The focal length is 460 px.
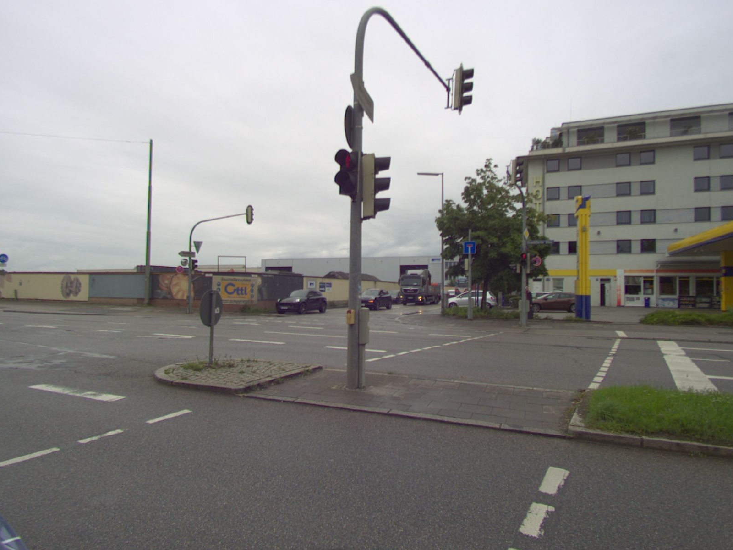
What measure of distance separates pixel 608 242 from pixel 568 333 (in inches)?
1264

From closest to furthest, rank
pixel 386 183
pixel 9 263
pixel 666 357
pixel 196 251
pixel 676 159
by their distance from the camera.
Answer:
pixel 386 183 → pixel 666 357 → pixel 196 251 → pixel 9 263 → pixel 676 159

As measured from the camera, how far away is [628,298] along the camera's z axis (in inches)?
1774

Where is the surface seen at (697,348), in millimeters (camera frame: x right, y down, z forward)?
(9302, 2006, 13590)

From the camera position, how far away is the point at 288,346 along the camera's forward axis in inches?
436

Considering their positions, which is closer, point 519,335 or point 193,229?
point 519,335

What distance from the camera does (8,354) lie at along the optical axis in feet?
28.5

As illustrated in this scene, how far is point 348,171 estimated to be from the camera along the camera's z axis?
6024mm

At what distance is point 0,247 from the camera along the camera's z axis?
28518 mm

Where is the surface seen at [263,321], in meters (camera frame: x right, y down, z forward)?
(-4.98, 2.20, 21.64)

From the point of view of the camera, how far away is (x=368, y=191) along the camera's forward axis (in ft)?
20.7

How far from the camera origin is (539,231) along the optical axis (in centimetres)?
2471

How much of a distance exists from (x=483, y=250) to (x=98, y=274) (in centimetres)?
2741

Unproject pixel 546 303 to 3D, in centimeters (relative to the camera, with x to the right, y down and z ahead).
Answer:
(1312, 200, 3452)

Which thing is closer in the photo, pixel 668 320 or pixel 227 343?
pixel 227 343

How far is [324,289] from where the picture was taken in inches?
1573

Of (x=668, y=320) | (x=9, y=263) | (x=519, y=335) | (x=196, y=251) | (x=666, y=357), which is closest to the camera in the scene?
(x=666, y=357)

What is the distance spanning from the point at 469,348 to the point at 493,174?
1584 cm

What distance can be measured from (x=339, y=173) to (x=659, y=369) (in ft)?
23.2

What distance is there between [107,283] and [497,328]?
2760 centimetres

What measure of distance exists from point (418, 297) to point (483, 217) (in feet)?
81.1

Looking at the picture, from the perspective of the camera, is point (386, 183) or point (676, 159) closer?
point (386, 183)

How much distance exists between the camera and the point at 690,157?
1721 inches
